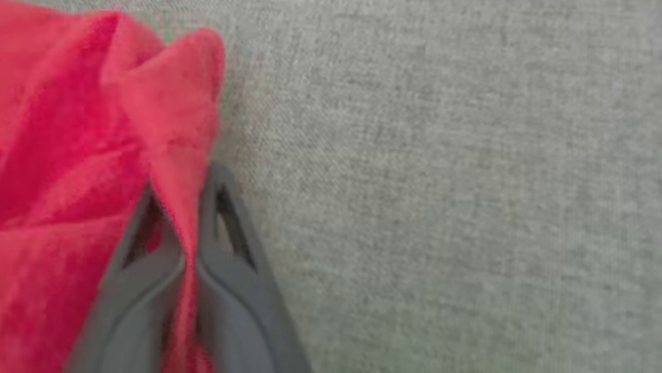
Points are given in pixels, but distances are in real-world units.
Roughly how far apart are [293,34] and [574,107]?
2.27 inches

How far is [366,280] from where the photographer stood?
110 mm

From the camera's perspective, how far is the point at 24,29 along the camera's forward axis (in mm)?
111

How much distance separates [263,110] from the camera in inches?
4.87

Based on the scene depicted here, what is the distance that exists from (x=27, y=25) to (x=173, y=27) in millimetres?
35

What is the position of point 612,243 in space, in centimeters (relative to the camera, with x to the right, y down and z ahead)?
(4.6, 0.9, 11.1)

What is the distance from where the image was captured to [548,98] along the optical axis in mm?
122

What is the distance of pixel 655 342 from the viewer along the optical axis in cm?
10.5

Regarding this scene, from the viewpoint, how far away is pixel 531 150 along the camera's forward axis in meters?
0.118

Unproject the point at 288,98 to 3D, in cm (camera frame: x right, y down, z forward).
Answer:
(-0.9, -1.8, 12.5)

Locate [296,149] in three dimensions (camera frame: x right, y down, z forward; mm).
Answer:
(-7, -7, 120)

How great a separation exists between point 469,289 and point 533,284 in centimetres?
1.0

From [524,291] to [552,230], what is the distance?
0.040 ft

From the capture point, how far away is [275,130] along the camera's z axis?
122 mm

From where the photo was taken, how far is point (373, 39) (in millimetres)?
130

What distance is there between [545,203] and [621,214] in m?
0.012

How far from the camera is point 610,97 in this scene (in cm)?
12.2

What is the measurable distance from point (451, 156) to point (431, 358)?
0.036 metres
